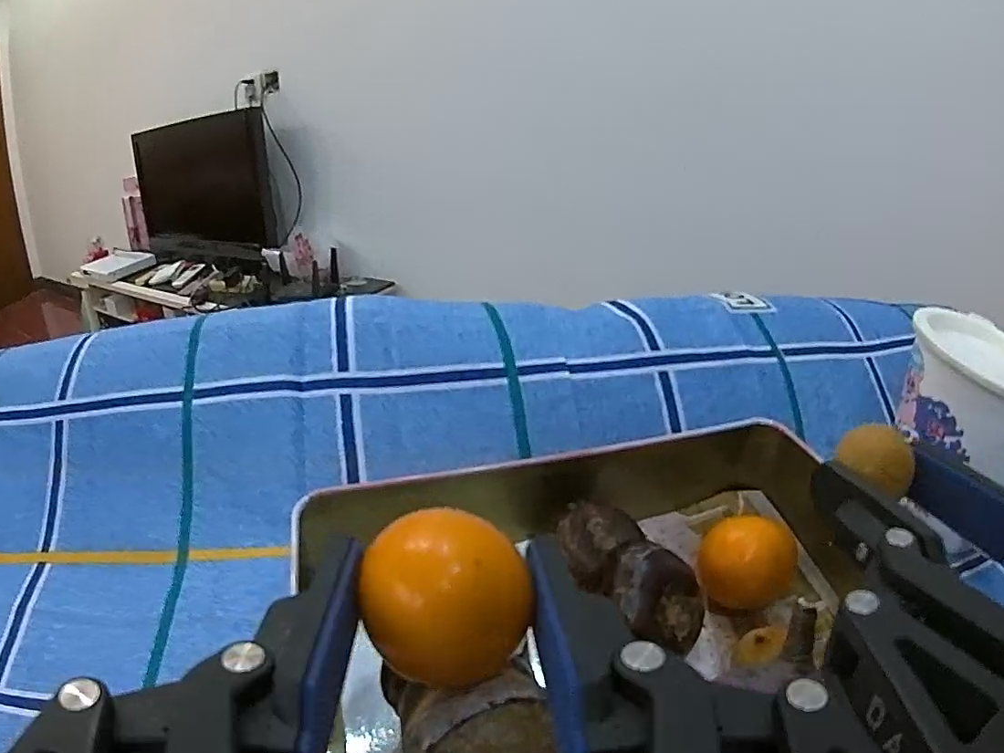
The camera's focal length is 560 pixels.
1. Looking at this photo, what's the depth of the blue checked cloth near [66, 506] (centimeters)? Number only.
22.5
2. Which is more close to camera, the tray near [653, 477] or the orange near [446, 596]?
orange
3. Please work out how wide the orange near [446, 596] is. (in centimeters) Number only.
3.3
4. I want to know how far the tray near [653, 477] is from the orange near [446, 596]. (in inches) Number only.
5.8
